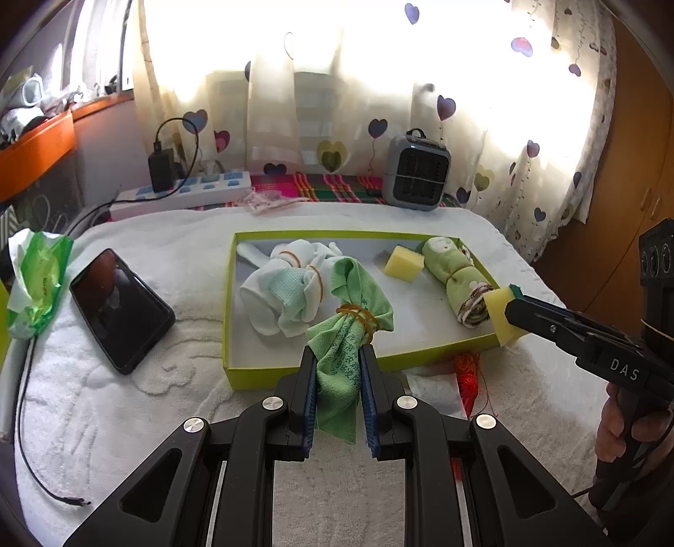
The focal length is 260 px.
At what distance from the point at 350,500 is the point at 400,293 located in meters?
0.20

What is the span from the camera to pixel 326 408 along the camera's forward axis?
98 millimetres

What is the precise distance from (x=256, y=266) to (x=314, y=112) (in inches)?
13.68

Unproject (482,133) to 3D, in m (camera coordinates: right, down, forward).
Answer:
(0.328, -0.344, 0.443)

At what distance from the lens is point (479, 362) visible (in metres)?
0.21

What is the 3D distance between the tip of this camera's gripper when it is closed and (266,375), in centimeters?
5.6

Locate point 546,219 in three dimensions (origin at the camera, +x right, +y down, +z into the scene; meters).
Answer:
(0.718, -0.229, 0.653)

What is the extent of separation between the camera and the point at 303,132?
43.4cm

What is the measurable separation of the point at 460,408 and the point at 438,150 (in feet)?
1.29

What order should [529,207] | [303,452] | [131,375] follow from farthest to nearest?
[529,207], [131,375], [303,452]

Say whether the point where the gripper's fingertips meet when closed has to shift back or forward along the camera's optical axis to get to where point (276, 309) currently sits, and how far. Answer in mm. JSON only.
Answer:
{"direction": "forward", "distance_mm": 67}

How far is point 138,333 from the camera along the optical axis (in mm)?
170

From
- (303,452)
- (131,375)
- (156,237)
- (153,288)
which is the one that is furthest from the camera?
(156,237)

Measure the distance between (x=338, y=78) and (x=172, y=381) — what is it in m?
0.52

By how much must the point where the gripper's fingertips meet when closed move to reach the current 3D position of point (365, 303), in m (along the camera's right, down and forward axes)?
(0.015, -0.026, 0.002)

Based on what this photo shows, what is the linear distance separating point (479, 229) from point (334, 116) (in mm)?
349

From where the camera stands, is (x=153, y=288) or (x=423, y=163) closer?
(x=153, y=288)

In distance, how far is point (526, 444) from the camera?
0.511 feet

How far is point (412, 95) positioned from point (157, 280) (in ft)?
1.78

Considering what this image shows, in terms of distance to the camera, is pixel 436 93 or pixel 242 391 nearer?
pixel 242 391

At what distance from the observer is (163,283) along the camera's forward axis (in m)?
0.22

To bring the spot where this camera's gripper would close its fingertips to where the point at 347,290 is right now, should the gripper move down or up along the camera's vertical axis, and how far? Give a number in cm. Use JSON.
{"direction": "up", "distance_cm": 3.2}

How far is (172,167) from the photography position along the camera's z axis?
0.33 meters

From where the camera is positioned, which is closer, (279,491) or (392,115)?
(279,491)

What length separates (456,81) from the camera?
15.73 inches

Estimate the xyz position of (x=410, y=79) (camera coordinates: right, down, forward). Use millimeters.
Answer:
(148, -411, 378)

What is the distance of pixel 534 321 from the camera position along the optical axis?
5.15 inches
